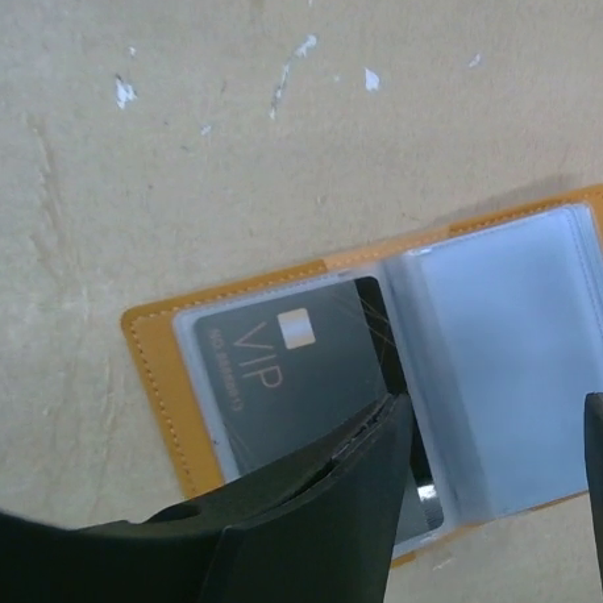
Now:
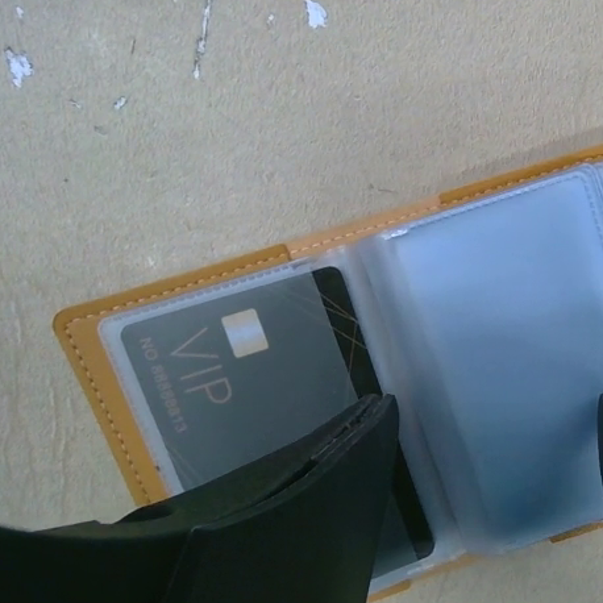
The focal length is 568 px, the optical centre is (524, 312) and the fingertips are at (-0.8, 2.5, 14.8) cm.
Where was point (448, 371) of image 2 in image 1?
[459, 369]
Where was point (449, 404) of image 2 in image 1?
[460, 396]
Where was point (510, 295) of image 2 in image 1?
[511, 306]
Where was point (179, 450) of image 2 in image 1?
[234, 427]
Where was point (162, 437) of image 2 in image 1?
[221, 415]
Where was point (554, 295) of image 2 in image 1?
[546, 307]
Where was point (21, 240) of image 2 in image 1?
[102, 233]
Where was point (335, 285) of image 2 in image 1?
[372, 291]
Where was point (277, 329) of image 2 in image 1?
[323, 326]
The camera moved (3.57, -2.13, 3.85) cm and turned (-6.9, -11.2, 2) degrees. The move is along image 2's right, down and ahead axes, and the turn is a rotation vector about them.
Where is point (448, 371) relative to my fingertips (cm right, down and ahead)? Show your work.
Match in image 1: (459, 369)
Lens distortion: small
Without the rotation = (459, 369) rotated by (6.9, 11.2, -2) degrees = (571, 300)
Disparity in x = 571 - 448 = 123 px
Pixels from centre = 571 - 524 = 47 px
Depth = (focal length · move right - pixels from centre · move ahead) / disparity = (568 · 3.57 - 47 · 3.85) / 123 = (2027.76 - 180.95) / 123 = 1846.81 / 123 = 15.0 cm
Right of the camera = (x - centre x) · depth / focal length = (448 - 524) · 15.0 / 568 = -2.0 cm
Down from the camera = (y - centre y) · depth / focal length = (371 - 312) · 15.0 / 568 = 1.6 cm
Offset = (right, down, depth) - fingertips = (-2.0, 1.6, 15.0) - (-0.8, 2.5, 14.8) = (-1.2, -0.9, 0.2) cm
Would closing now pinch that exact spot? maybe
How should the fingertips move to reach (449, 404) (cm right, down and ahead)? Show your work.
Match in image 1: (460, 396)
Lens distortion: small
Without the rotation = (460, 396) rotated by (6.9, 11.2, -2) degrees = (573, 327)
Disparity in x = 573 - 449 = 124 px
Pixels from centre = 573 - 524 = 49 px
Depth = (focal length · move right - pixels from centre · move ahead) / disparity = (568 · 3.57 - 49 · 3.85) / 124 = (2027.76 - 188.65) / 124 = 1839.11 / 124 = 14.8 cm
Right of the camera = (x - centre x) · depth / focal length = (449 - 524) · 14.8 / 568 = -2.0 cm
Down from the camera = (y - centre y) · depth / focal length = (404 - 312) · 14.8 / 568 = 2.4 cm
Offset = (right, down, depth) - fingertips = (-2.0, 2.4, 14.8) - (-0.8, 2.5, 14.8) = (-1.2, -0.1, 0.0) cm
Would closing now pinch that exact spot? yes
